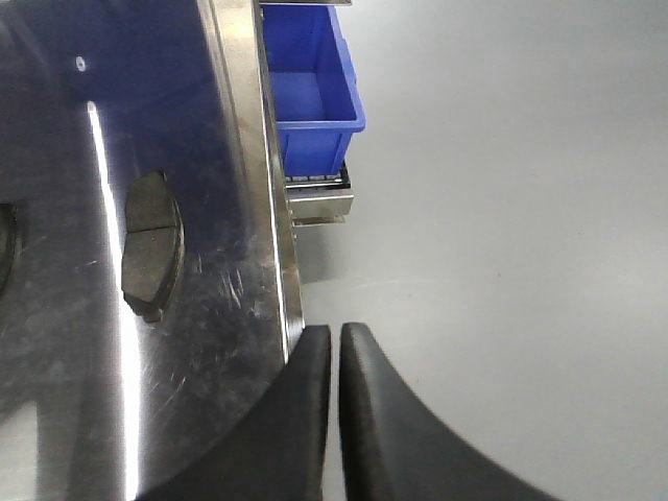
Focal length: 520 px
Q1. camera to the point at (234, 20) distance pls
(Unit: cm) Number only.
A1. 45.6

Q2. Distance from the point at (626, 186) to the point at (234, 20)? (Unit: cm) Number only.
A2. 142.6

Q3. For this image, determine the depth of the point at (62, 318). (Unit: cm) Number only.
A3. 32.1

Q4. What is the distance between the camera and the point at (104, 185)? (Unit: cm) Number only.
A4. 36.8

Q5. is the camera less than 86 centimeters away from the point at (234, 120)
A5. Yep

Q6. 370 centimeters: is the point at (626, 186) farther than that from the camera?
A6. Nope

